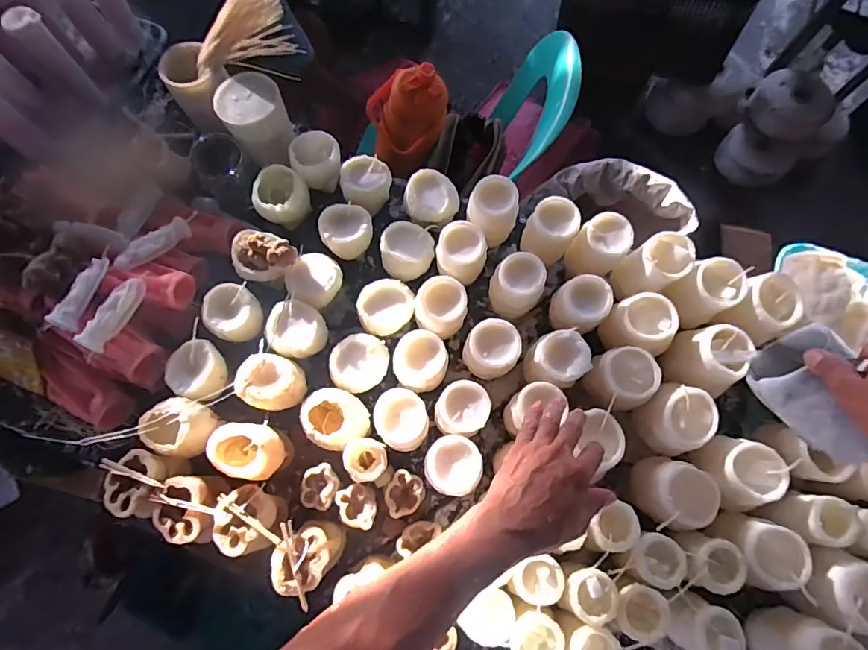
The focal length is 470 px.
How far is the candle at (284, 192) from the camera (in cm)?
67.4
